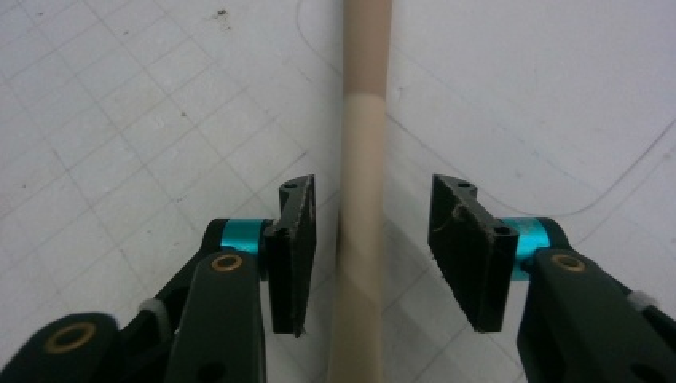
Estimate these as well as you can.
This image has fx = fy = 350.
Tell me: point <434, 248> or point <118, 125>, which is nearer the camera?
point <434, 248>

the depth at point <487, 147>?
11.8cm

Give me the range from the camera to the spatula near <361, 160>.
10.2cm

